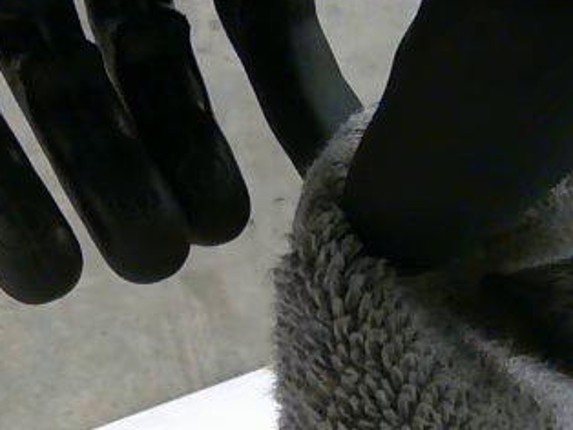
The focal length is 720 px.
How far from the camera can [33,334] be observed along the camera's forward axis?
25.61 inches

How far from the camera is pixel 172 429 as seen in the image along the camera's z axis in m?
0.63

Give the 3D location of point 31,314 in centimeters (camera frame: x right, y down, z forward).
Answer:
(-23.9, 9.3, 65.0)

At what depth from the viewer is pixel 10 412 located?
64.0cm

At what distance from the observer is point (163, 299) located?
70.8 cm

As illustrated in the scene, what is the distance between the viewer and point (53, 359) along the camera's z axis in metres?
0.66

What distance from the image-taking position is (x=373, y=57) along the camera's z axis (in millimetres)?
813

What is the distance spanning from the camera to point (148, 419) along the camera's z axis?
0.66 m

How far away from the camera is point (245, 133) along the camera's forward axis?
0.75 metres

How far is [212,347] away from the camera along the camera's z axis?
73.0cm
